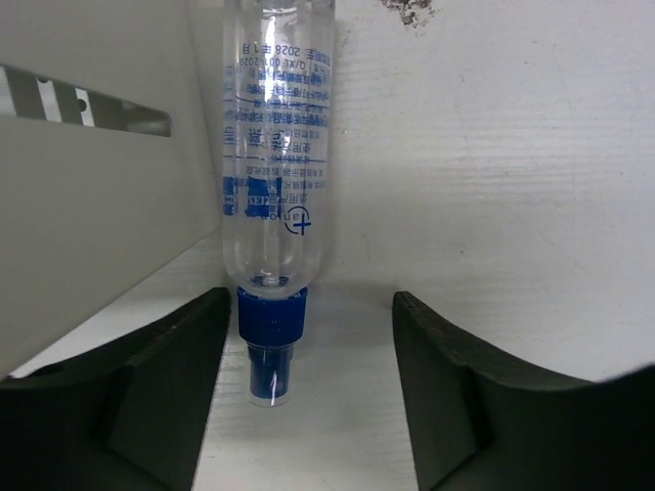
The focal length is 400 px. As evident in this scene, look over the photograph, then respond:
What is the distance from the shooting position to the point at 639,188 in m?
0.14

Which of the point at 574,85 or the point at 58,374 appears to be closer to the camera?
the point at 58,374

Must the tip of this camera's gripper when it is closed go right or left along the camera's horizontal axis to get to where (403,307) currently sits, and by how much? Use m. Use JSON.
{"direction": "right", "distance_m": 0.031}

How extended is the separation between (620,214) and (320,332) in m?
0.12

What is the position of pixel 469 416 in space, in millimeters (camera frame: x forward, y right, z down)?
(70, 26, 29)

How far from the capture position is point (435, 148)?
13.6 cm

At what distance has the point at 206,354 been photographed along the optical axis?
0.12 metres

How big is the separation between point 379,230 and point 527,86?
0.07 meters

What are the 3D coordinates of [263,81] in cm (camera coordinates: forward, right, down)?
(11.1, -1.7, -4.7)

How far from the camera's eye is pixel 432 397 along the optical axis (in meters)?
0.09

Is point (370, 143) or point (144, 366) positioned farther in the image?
point (370, 143)

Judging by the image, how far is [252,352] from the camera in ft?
0.43

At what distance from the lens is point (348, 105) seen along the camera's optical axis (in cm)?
13.3

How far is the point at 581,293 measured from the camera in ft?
0.48

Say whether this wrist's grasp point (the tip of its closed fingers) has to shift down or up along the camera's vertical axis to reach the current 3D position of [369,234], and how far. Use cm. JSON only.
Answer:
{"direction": "up", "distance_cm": 2.3}

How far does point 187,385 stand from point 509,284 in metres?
0.12

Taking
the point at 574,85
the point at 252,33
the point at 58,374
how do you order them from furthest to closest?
the point at 574,85, the point at 252,33, the point at 58,374

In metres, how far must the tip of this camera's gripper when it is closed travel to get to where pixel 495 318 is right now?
0.07

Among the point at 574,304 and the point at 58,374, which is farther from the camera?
the point at 574,304

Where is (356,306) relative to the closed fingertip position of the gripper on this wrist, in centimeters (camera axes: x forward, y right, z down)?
(0.0, 1.8, 0.3)

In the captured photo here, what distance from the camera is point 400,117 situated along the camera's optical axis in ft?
0.44

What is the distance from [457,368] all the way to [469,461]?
0.053 feet

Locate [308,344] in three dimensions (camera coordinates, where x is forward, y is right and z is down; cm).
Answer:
(15.3, -0.6, 3.5)

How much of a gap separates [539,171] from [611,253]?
0.137 ft

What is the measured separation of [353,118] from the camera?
134mm

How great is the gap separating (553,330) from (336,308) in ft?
0.27

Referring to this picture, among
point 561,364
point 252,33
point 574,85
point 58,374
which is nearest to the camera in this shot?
point 58,374
